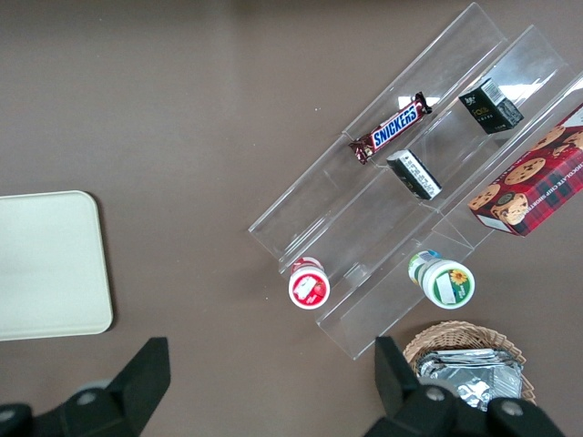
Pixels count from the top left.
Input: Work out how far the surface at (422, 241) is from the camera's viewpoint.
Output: 534 mm.
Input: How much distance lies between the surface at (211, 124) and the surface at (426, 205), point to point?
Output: 367 mm.
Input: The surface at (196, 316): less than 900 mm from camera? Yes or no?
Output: Yes.
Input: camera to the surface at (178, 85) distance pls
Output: 591 mm.
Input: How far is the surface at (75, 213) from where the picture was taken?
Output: 615 mm.
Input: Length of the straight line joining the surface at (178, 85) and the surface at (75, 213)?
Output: 279 mm.
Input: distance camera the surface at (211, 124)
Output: 597 mm.
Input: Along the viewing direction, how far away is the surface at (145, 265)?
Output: 624 mm.
